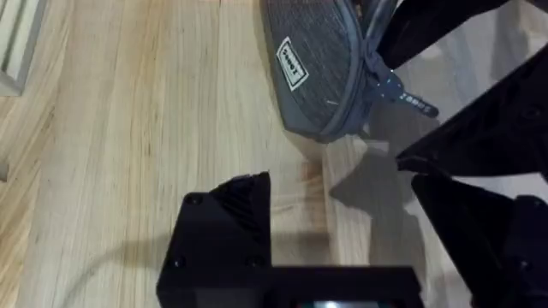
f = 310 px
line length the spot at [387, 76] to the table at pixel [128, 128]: 8 inches.
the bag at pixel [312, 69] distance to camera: 9 inches.
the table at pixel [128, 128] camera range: 10 inches.
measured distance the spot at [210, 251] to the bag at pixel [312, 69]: 6 inches.
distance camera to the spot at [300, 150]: 11 inches.
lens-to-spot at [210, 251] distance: 5 inches.
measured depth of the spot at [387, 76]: 8 inches.
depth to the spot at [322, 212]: 10 inches.
